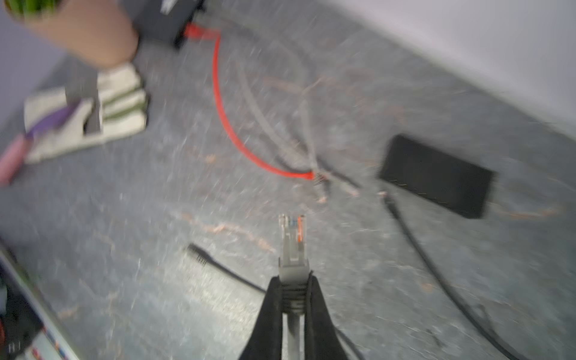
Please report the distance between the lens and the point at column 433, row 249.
approximately 0.299m
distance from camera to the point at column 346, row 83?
approximately 0.365m
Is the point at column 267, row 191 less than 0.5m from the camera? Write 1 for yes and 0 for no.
1
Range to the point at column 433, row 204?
approximately 0.312m
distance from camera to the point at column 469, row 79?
approximately 0.347m
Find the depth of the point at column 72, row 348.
approximately 0.319m
